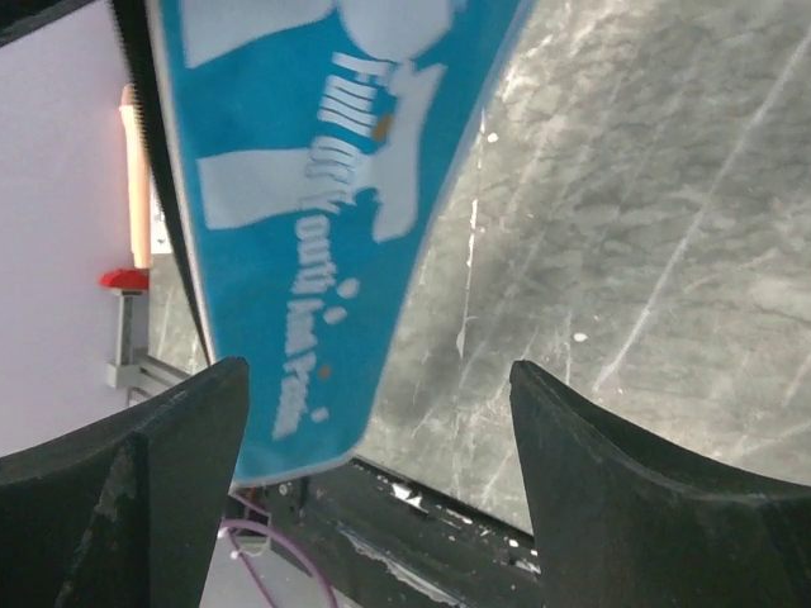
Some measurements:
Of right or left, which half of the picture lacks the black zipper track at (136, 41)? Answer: right
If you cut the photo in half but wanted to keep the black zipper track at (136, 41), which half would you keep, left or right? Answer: left
